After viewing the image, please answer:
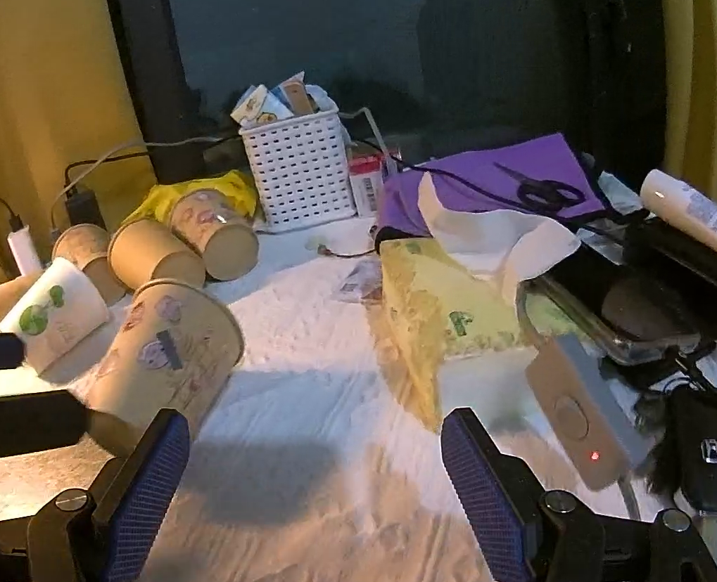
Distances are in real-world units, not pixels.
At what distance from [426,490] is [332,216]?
1.069ft

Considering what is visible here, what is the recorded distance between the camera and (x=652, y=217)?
0.272 metres

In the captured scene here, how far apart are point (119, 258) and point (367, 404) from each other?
26.0 cm

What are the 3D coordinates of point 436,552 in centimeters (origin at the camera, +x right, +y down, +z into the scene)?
(3.2, 9.8, 14.1)

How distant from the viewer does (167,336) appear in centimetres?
19.3

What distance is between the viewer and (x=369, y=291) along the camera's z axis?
30.8 centimetres

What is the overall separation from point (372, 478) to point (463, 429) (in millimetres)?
91

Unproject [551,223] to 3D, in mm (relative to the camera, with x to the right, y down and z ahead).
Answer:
(96, -33, 199)

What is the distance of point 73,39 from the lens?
33.0cm

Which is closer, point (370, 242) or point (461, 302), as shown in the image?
point (461, 302)

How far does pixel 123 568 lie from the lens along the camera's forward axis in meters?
0.061

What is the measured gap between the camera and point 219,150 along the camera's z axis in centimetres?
52.1

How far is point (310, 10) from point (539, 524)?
681 mm

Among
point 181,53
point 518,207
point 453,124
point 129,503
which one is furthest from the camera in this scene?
point 453,124

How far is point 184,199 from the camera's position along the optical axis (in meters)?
0.386

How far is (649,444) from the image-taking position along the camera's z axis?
0.512 ft

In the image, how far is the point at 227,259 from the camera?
0.357m

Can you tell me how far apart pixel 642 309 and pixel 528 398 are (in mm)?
100

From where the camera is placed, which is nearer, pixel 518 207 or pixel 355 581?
pixel 355 581

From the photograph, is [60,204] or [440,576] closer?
[440,576]

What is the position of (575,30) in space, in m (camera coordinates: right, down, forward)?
(0.477, -0.549, 0.717)

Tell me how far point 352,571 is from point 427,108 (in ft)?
2.442

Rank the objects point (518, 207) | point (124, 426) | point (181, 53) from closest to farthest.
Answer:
point (124, 426) → point (518, 207) → point (181, 53)
